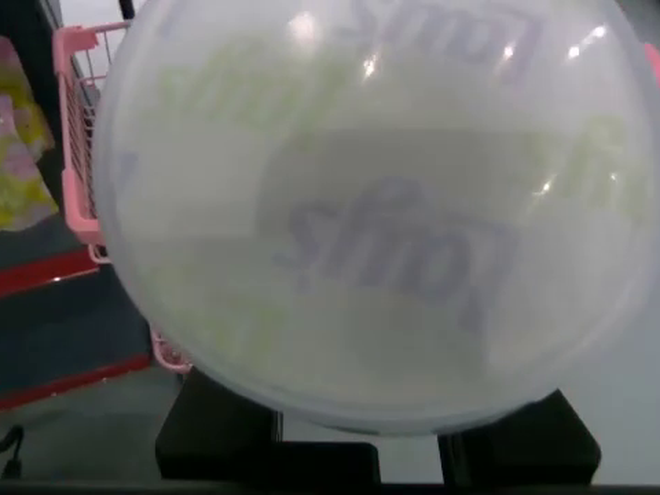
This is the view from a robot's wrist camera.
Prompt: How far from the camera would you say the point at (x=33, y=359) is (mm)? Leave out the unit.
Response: 924

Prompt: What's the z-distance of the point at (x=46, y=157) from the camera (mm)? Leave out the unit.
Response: 673

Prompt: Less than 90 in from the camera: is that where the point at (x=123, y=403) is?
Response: yes

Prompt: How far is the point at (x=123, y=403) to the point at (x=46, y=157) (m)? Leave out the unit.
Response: 0.593

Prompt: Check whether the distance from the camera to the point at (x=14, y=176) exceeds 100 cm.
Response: no

